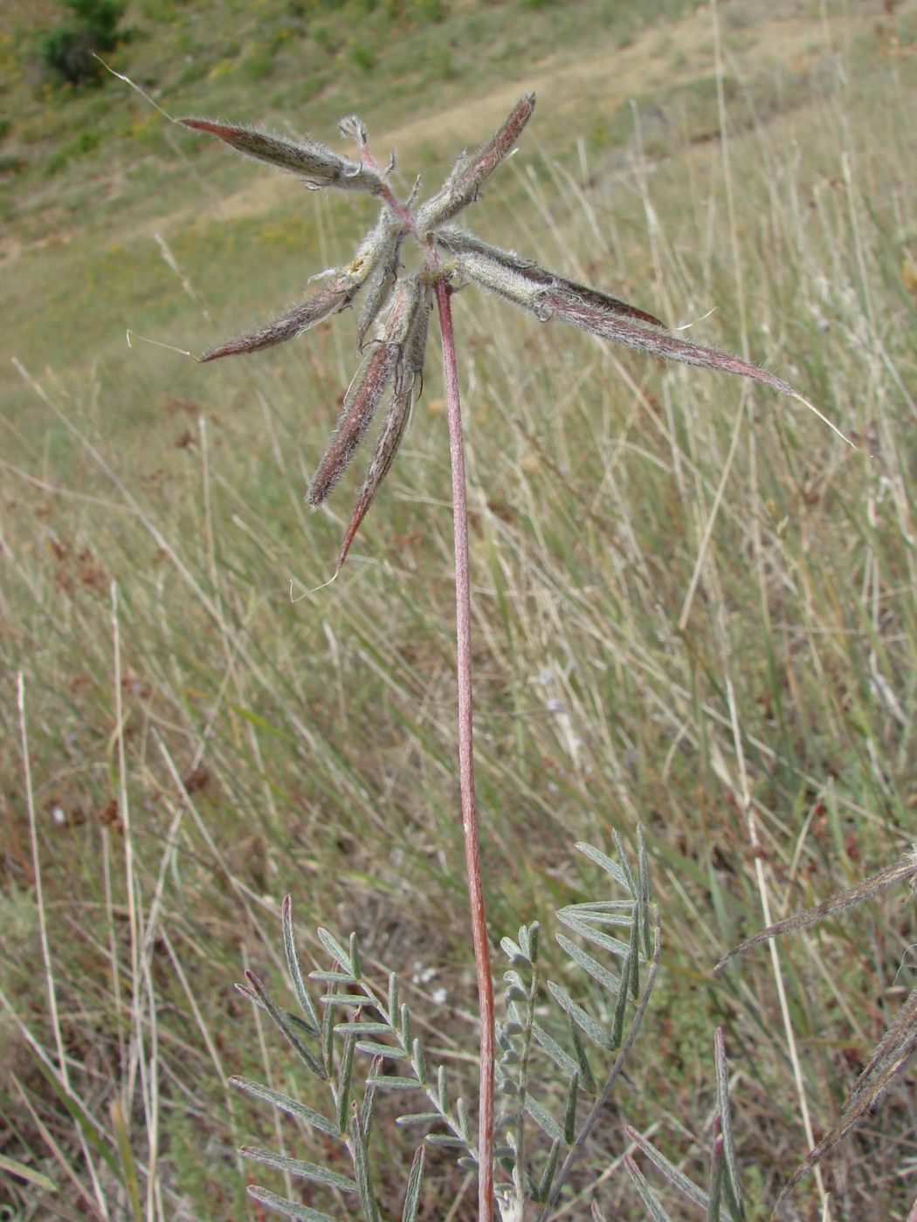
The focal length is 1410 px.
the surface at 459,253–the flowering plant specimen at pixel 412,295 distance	0.3 in
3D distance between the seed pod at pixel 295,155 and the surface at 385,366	1.0 in
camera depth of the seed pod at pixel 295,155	6.0 in
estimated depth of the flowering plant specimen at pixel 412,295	6.0 in
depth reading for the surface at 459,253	6.0 in
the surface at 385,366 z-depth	5.9 in
